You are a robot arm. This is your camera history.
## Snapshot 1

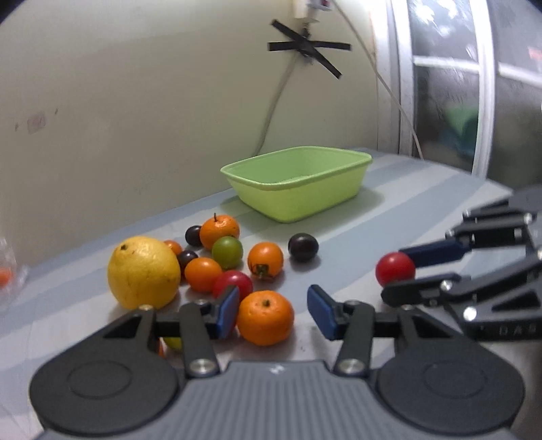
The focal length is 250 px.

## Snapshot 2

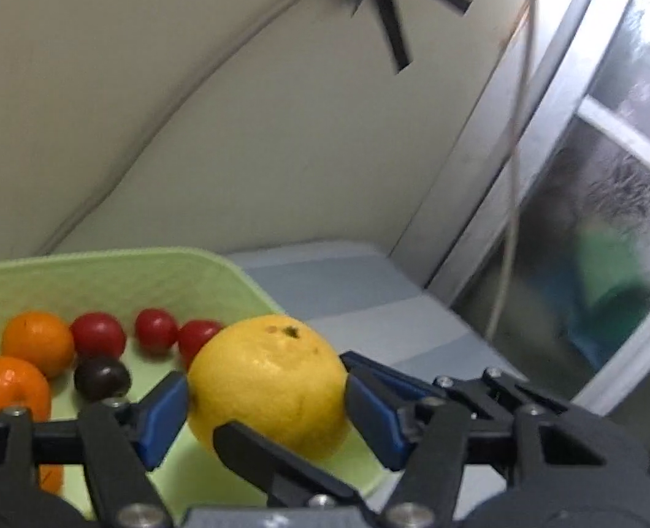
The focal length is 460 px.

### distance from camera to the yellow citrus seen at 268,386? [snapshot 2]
approximately 12.4 centimetres

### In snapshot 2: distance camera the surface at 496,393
approximately 13.7 centimetres

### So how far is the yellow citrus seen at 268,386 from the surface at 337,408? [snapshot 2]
approximately 2.3 centimetres

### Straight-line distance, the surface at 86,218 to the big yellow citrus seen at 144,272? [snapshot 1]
approximately 25.9 centimetres

